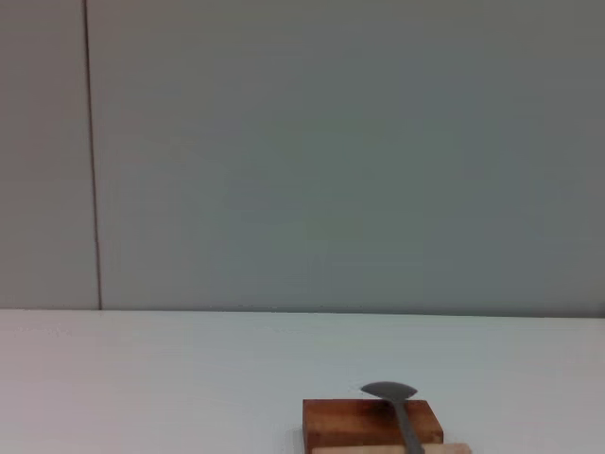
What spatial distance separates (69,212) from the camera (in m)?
0.442

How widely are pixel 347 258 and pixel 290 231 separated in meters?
0.050

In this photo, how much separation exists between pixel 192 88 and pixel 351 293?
0.654 feet

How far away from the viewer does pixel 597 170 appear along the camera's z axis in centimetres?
44.0

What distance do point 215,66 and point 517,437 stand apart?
0.306 m

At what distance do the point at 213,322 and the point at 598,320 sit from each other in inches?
11.81

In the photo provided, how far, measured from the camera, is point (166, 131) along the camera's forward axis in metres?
0.428

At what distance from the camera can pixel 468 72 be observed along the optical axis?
1.384 ft

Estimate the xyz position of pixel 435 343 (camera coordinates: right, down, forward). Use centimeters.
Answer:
(9.6, 7.9, 40.0)

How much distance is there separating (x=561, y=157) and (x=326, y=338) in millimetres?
223

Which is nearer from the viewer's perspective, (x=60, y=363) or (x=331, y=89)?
(x=60, y=363)

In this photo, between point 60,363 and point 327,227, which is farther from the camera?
point 327,227

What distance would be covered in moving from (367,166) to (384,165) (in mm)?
13

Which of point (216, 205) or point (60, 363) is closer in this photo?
point (60, 363)

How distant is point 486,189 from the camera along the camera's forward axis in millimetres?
443

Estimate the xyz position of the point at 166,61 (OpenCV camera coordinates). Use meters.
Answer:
(-0.093, -0.121, 0.416)

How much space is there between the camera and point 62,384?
0.334m

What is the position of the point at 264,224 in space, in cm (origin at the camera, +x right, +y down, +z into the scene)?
(-2.5, -0.4, 44.8)

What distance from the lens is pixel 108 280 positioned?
0.457 metres

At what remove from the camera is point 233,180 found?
43.9 centimetres

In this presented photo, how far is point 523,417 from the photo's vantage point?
11.89 inches
